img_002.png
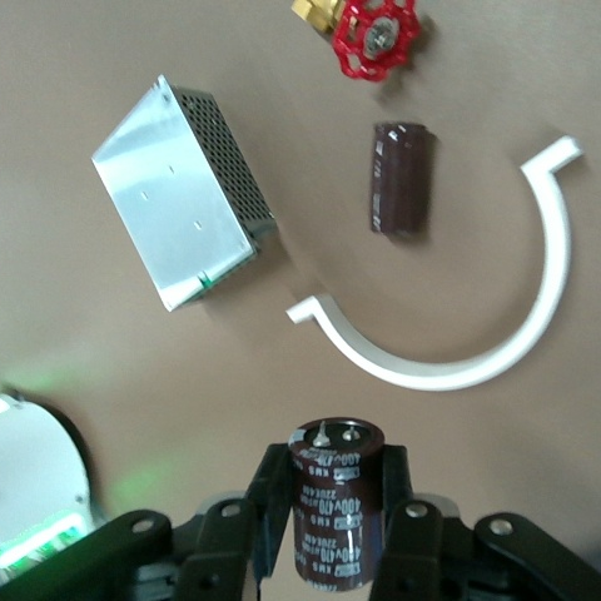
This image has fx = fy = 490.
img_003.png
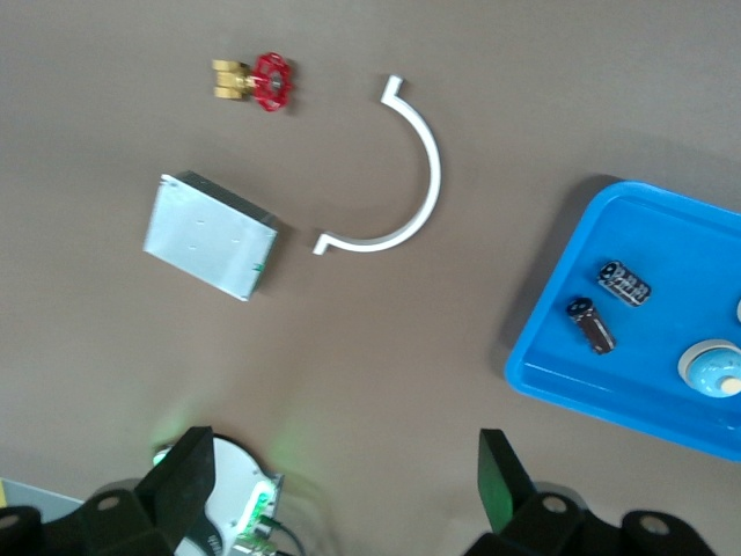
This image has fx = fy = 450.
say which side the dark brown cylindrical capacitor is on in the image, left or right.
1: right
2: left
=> 1
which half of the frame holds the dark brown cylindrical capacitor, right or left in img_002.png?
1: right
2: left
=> 1
